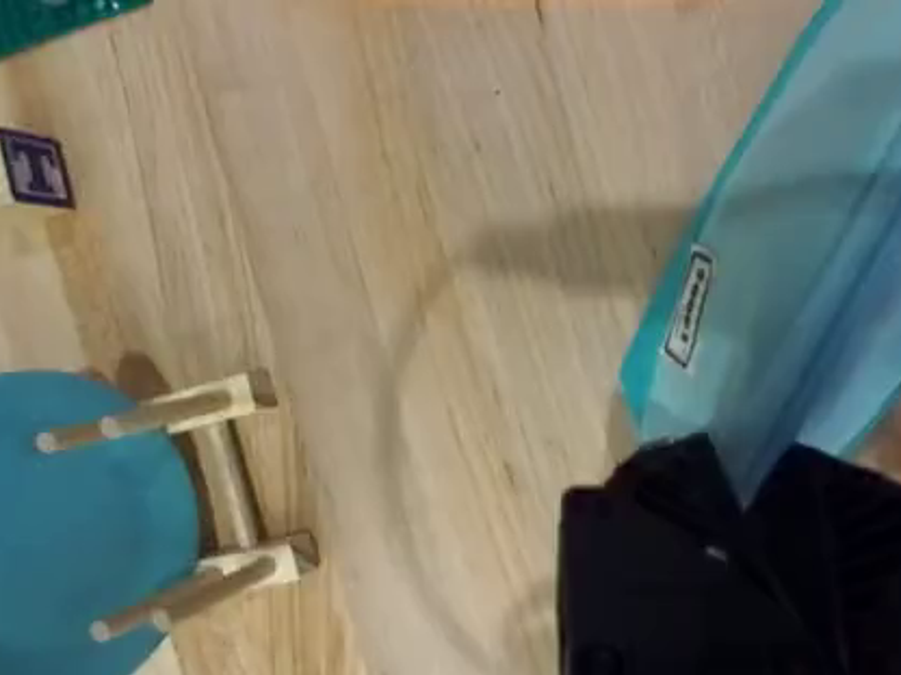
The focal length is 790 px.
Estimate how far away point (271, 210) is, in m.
0.31
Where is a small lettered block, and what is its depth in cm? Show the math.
Position in the image: (1, 165)
Edges: (7, 130), (7, 210)
Apparent span = 210 - 130 = 80 px
True span ~ 3.1 cm
Depth = focal length * true span / apparent span = 790 * 3.1 / 80 = 30.6 cm
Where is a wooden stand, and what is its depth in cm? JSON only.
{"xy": [256, 565], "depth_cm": 29.9}
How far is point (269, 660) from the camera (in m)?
0.33
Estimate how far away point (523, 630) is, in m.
0.30
